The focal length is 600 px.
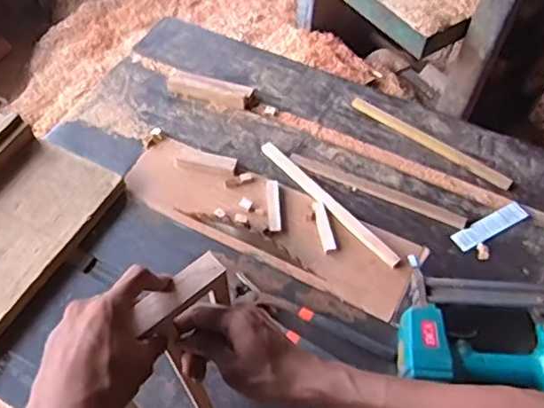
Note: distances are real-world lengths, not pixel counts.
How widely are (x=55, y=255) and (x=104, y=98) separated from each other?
0.335 meters

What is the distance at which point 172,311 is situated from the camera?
481mm

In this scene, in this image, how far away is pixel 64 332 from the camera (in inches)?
16.53

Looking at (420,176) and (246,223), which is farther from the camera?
(420,176)

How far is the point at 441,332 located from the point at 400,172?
302mm

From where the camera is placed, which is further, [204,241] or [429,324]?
[204,241]

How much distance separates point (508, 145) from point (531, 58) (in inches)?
29.77

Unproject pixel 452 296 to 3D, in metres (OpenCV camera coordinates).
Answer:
(0.233, 0.120, 0.779)

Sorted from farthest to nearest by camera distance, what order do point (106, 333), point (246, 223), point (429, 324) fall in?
point (246, 223) → point (429, 324) → point (106, 333)

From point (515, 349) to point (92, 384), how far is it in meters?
0.570

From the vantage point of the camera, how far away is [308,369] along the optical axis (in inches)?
19.05

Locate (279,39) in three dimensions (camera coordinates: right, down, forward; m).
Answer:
(0.027, -0.561, 2.034)

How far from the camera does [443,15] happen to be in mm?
1366

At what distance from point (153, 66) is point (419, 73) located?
1089 millimetres

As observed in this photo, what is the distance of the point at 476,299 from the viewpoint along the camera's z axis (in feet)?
2.550

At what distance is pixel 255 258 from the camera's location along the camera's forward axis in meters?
0.848

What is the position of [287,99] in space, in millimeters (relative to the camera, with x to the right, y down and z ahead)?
(27, -181, 1033)

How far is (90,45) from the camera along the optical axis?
214.4 cm

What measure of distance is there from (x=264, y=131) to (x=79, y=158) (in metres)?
0.299

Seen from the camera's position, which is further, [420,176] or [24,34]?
[24,34]

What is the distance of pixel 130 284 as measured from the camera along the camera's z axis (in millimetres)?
443

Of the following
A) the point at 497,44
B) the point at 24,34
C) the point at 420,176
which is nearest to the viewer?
the point at 420,176

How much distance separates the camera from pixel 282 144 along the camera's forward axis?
97.1 centimetres
